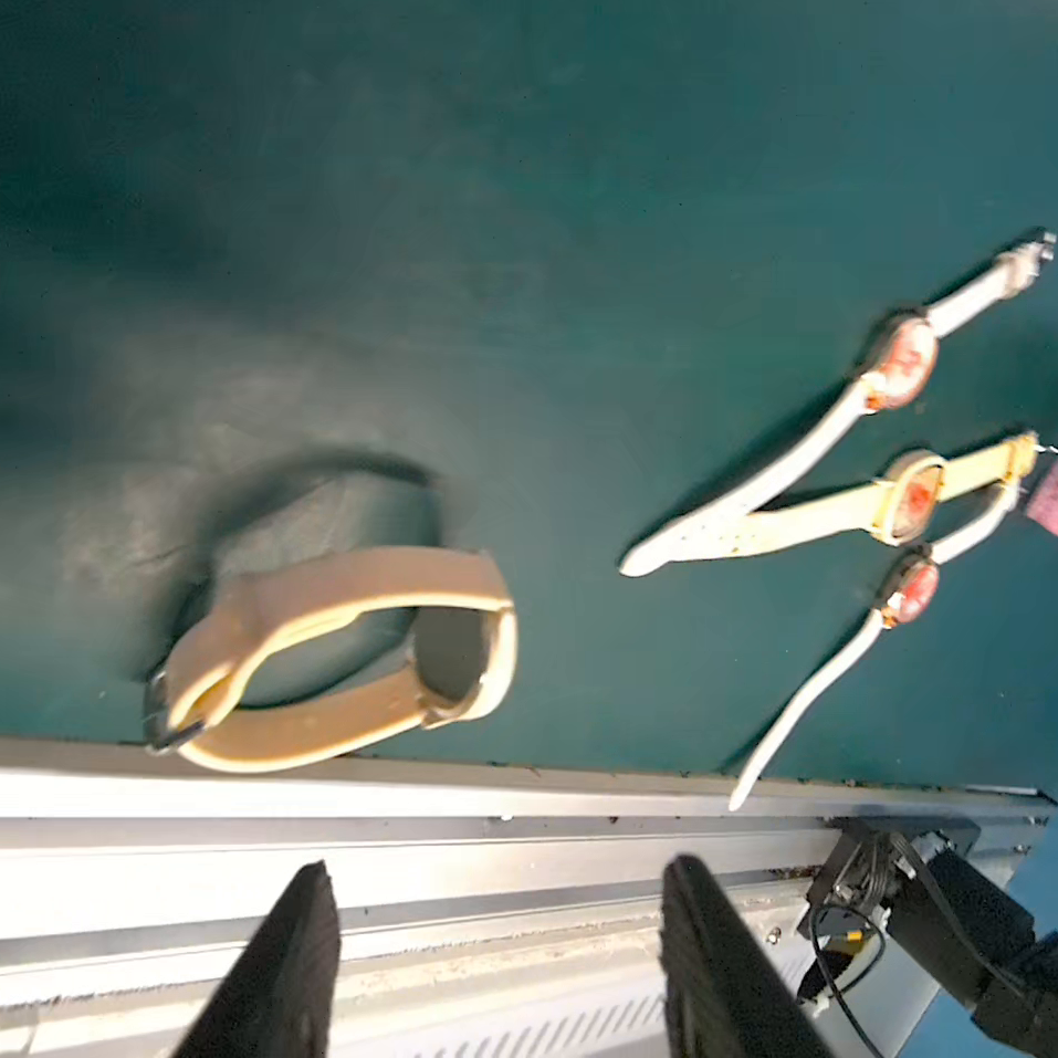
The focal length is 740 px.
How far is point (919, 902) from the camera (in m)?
0.420
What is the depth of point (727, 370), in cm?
21.1
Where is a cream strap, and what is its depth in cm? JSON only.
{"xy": [282, 608], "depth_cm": 13.4}
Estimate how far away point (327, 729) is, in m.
0.162
